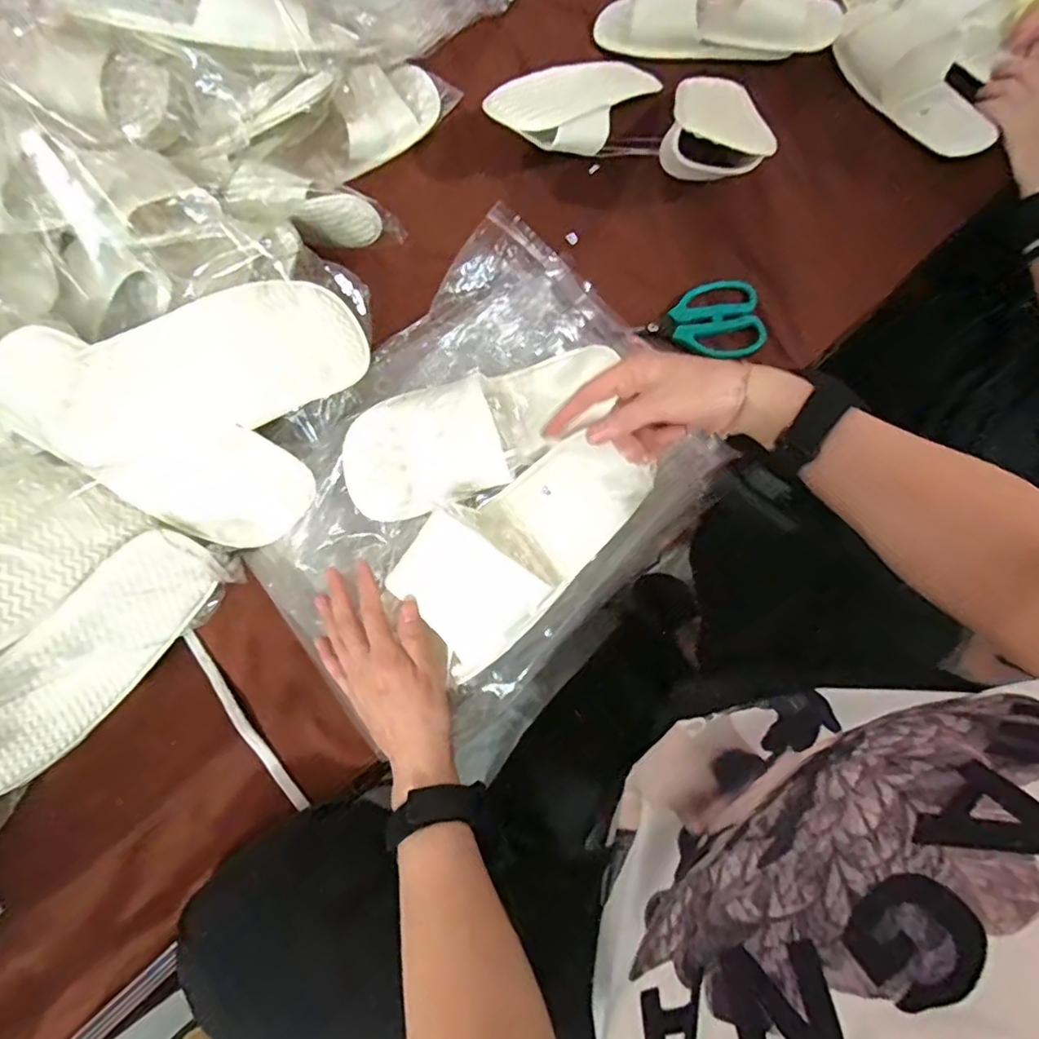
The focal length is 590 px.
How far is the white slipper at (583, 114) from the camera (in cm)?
62.3
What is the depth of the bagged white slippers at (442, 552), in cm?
50.9
